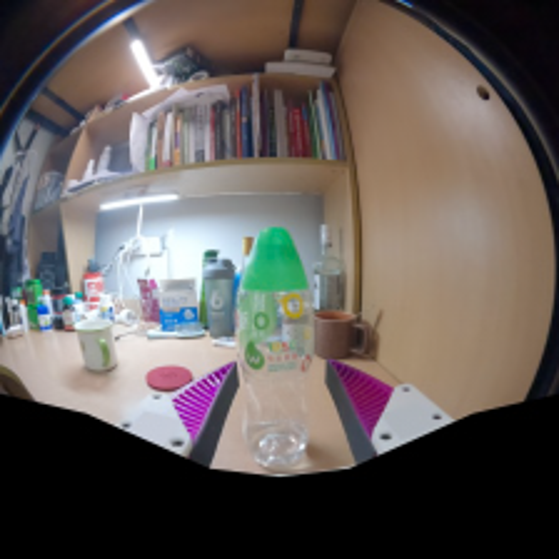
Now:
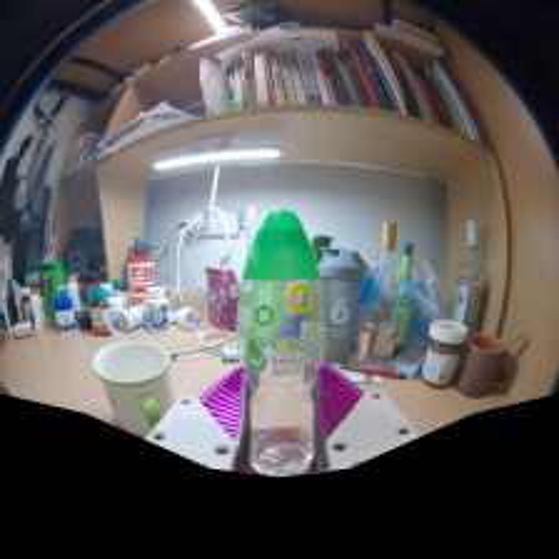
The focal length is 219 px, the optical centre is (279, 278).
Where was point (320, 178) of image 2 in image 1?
[220, 204]
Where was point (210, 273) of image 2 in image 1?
[141, 282]
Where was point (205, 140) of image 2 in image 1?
[132, 189]
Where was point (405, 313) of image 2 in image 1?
hidden
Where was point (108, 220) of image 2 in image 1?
[69, 246]
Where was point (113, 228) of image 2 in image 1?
[73, 252]
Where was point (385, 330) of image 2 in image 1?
hidden
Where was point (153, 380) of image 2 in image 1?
[105, 330]
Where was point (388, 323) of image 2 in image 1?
hidden
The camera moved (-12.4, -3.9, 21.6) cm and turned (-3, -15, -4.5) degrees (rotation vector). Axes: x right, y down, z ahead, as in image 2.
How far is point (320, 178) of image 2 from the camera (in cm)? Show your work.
In image 1: (220, 204)
Lens distortion: too large to triangulate
Depth ≈ 62.5 cm
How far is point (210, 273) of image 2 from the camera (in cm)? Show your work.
In image 1: (141, 282)
Lens distortion: too large to triangulate
Depth ≈ 52.6 cm
